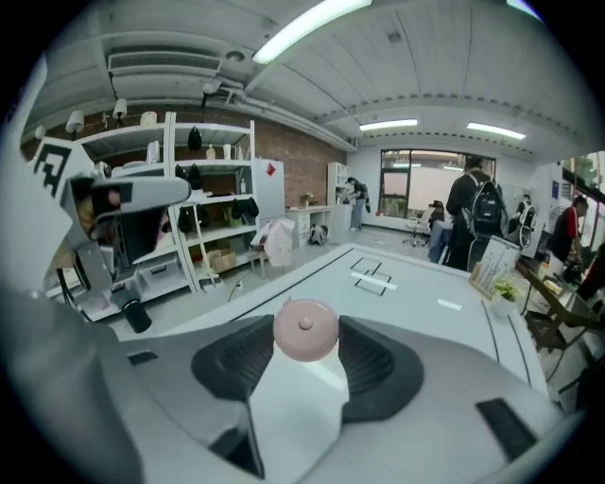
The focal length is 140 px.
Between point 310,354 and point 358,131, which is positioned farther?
point 358,131

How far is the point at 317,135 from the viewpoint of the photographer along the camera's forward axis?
10.087 feet

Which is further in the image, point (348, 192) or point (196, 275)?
point (348, 192)

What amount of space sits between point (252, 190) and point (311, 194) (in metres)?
1.843

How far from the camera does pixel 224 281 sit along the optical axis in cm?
174.2

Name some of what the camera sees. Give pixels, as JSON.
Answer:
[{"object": "tape measure", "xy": [306, 330]}]

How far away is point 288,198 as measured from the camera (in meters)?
3.109

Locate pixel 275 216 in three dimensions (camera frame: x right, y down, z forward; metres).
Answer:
(-0.475, -0.477, 2.224)

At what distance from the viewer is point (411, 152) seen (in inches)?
129.42

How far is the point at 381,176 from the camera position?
161.04 inches

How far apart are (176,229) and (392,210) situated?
5.371 m

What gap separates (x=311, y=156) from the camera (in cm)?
330.4

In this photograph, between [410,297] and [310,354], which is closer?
[310,354]

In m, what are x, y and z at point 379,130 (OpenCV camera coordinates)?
(2.094, -3.281, 3.119)

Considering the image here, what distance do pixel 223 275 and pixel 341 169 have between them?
4063 mm

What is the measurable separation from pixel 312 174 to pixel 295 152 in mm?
747

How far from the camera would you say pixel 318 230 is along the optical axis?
2.877 meters

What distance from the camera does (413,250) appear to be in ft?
8.592
